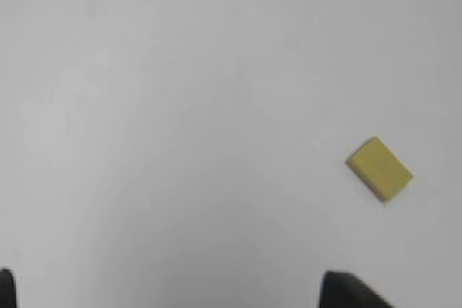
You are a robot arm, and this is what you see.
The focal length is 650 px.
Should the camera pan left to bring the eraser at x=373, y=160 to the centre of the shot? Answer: no
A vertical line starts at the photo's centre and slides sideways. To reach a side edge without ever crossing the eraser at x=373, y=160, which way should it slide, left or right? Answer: left
